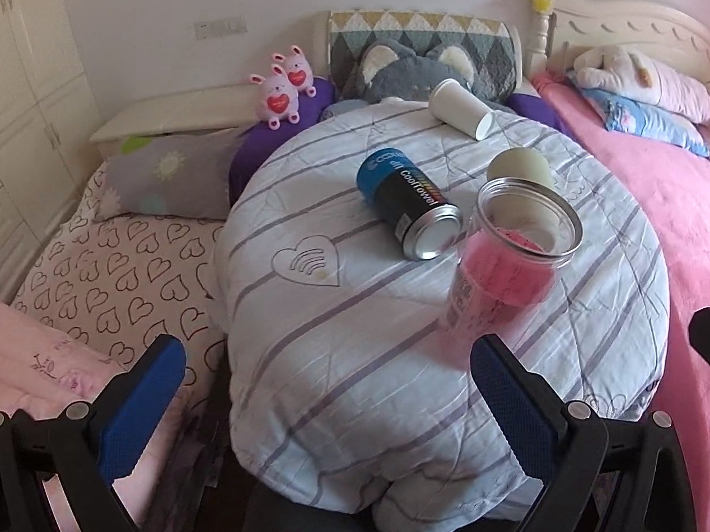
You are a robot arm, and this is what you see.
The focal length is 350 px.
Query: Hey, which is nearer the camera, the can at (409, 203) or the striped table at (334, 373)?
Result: the striped table
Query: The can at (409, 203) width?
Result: 5.8 cm
